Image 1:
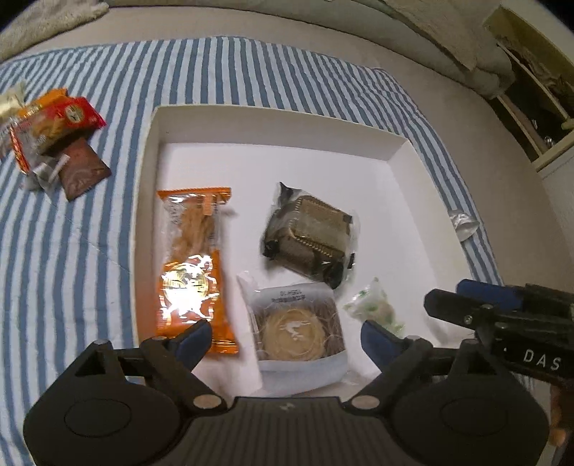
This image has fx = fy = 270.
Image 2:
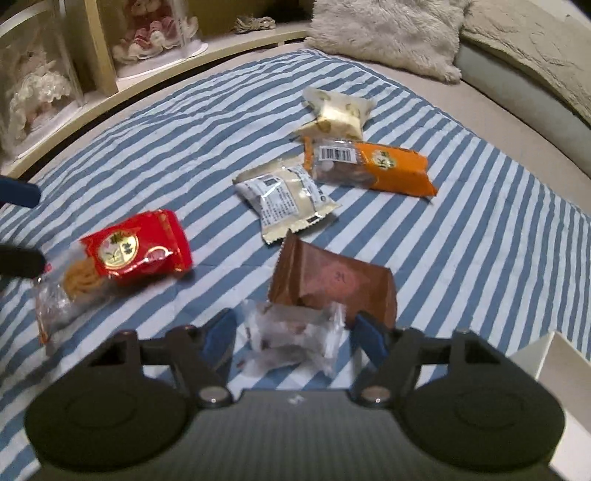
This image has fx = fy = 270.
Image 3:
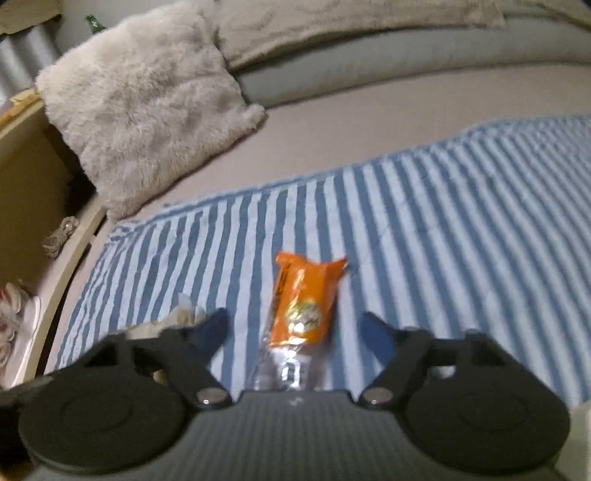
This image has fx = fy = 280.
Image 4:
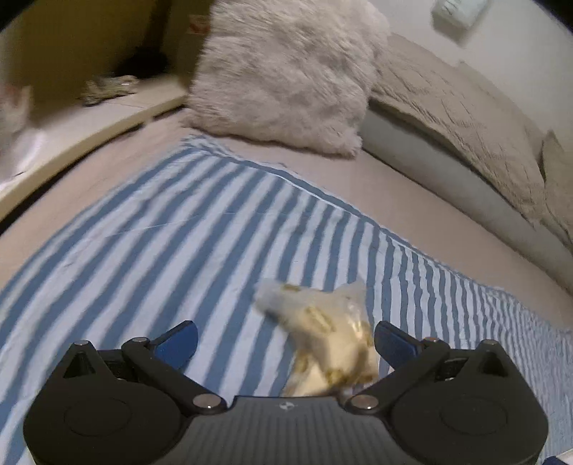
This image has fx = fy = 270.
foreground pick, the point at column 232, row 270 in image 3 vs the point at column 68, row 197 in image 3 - the point at column 232, row 270 in image 3
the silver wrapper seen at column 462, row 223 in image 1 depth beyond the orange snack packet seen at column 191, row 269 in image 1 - 16.0 centimetres
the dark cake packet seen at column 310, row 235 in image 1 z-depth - 21.3 centimetres
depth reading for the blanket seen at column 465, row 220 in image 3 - 20.2 centimetres
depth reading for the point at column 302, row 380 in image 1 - 17.0 centimetres
